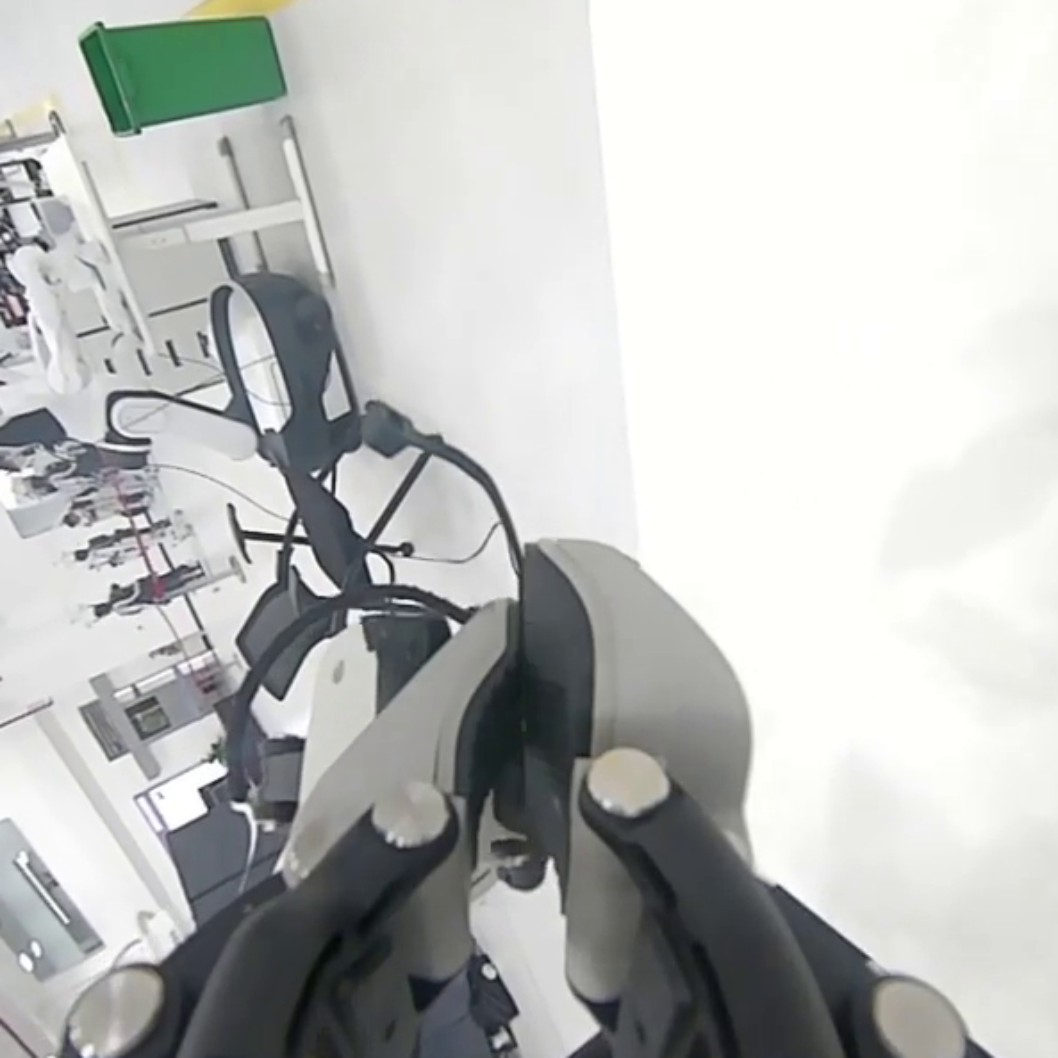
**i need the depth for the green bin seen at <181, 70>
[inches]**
Depth: 84.2 in.

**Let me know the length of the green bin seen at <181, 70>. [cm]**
50.1 cm or so.

